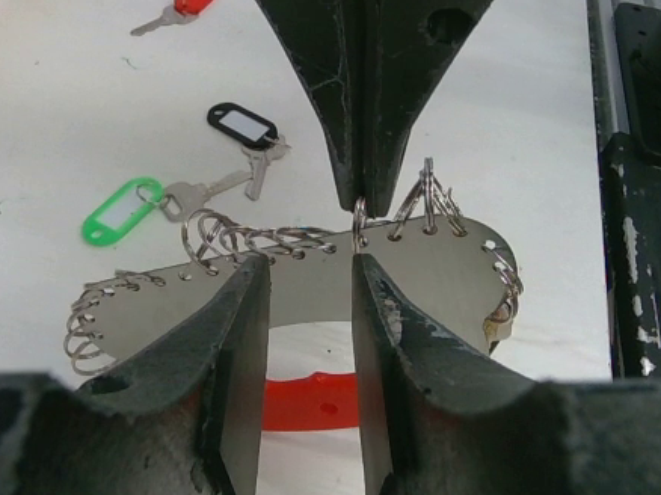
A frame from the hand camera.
<question>How much distance separates the camera from the black tag seen at (243, 126) (meters)? Round it. Format: JSON</question>
<answer>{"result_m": 0.35}</answer>
<question>What distance separates the green oblong plastic tag seen at (136, 198) from the camera (meters)? Round it. Format: JSON</question>
<answer>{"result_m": 0.31}</answer>
<question>Sanity check: how long is the green oblong plastic tag seen at (136, 198) really (meters)? Round it. Format: JSON</question>
<answer>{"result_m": 0.05}</answer>
